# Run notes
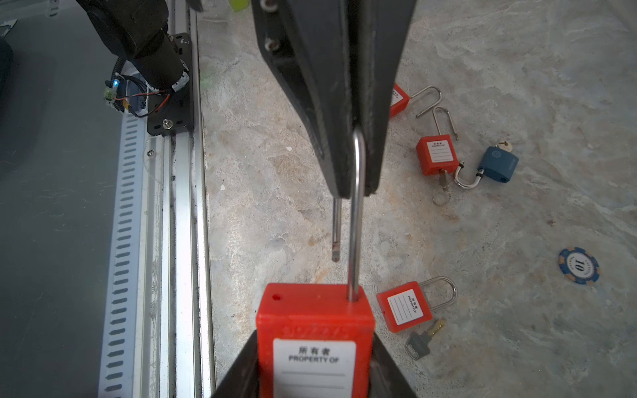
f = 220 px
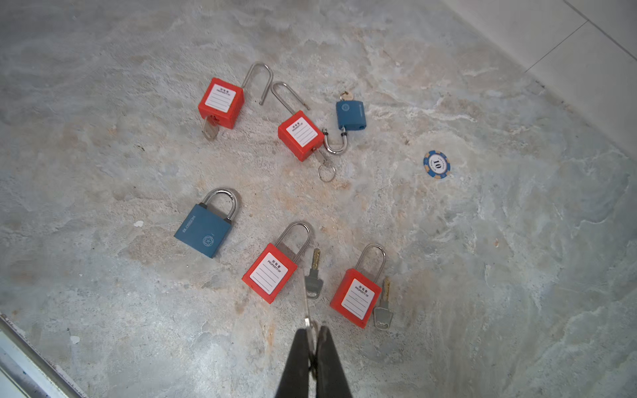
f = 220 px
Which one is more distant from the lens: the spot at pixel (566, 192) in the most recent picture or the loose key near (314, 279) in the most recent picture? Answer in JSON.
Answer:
{"result": "spot at pixel (566, 192) in the most recent picture"}
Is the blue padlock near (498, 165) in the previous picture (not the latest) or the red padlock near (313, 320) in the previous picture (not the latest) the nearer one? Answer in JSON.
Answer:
{"result": "red padlock"}
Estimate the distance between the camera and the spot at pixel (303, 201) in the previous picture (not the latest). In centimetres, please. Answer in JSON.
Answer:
{"result_cm": 30.9}
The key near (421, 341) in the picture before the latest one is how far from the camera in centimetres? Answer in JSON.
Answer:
{"result_cm": 24.8}
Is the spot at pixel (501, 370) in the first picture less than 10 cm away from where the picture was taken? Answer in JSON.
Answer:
{"result": false}
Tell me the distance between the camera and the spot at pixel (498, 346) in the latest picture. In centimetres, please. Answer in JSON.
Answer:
{"result_cm": 27.3}
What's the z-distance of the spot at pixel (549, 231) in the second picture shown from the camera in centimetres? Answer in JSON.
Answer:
{"result_cm": 32.4}
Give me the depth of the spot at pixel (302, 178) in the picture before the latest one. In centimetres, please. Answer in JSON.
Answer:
{"result_cm": 31.9}
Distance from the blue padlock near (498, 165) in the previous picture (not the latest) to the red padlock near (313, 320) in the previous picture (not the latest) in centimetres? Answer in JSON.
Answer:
{"result_cm": 34.2}
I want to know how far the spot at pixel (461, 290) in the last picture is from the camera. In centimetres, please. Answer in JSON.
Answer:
{"result_cm": 28.2}
